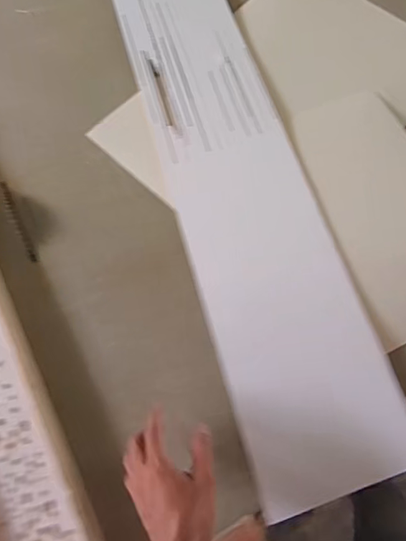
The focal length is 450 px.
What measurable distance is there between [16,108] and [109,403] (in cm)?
52.9

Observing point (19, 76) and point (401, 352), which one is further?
point (19, 76)

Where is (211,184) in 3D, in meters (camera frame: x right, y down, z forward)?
(0.017, -0.144, 0.711)

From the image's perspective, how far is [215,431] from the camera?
61.9 cm

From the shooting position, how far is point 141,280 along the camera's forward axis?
2.272 ft

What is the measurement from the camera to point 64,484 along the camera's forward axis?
0.60 m

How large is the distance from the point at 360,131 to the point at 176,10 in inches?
17.20

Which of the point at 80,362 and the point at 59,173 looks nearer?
the point at 80,362

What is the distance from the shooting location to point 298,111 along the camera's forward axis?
0.74 meters

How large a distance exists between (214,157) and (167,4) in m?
0.36

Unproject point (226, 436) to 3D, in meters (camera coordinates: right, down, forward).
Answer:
(0.036, 0.206, 0.618)

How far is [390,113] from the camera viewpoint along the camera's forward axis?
0.72 m

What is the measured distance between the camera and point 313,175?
2.277 ft

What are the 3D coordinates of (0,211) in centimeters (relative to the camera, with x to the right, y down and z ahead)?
(-30.9, -10.1, 72.4)

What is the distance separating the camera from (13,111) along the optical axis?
794 millimetres

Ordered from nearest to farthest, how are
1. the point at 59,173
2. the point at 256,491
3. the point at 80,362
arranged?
the point at 256,491 < the point at 80,362 < the point at 59,173

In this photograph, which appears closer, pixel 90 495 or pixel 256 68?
pixel 90 495

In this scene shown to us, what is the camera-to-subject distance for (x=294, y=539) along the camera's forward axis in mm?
1234

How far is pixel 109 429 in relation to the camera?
25.20 inches

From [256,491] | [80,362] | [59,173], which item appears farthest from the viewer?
[59,173]

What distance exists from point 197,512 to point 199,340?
0.707ft

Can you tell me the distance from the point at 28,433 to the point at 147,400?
0.15 meters

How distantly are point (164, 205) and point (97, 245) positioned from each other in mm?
119
